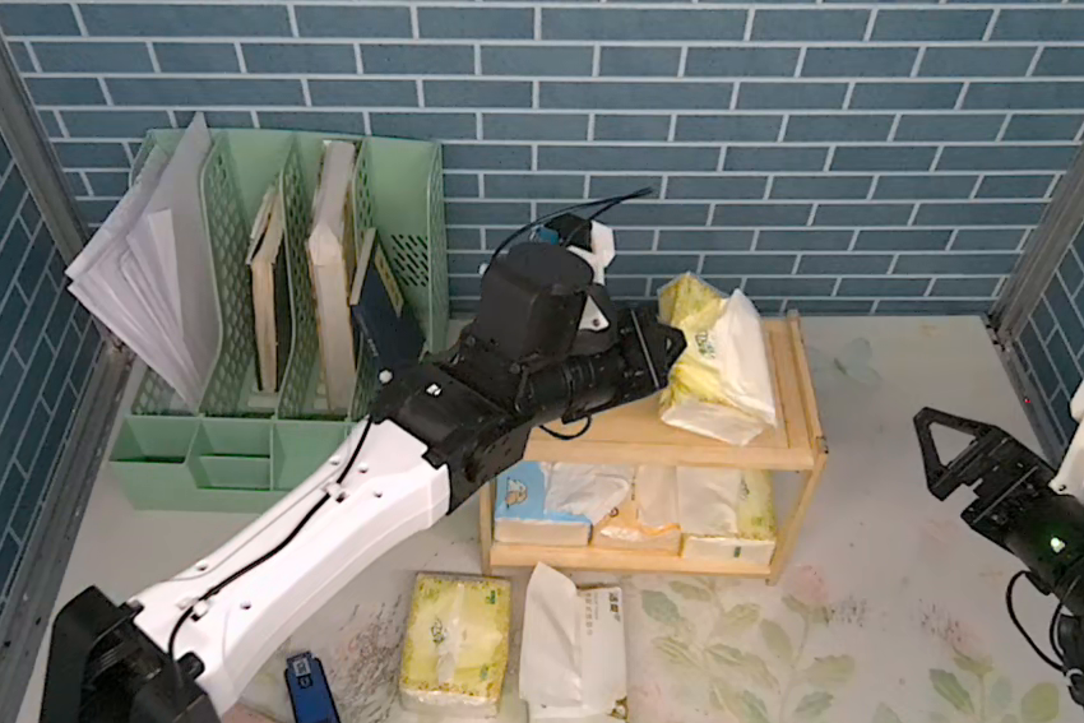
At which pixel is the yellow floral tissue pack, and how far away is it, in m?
(458, 640), 0.909 m
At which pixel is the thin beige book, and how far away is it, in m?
(267, 244), 1.009 m
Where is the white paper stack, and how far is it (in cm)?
(151, 278), 92.7 cm
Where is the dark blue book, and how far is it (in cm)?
(374, 313), 102.7 cm
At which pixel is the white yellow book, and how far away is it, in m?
(329, 246), 0.928 m
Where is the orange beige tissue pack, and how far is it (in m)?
(625, 525), 0.958 m
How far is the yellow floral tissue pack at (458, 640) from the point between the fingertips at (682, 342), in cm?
37.1
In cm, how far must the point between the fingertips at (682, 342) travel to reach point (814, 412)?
17.3
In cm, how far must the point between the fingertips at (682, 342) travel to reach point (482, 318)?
23.3
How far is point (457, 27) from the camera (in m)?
0.96
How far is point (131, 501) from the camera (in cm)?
104.1
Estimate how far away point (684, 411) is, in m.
0.74
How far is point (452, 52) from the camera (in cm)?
98.2
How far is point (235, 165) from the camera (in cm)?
107.0
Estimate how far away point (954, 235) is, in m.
1.18
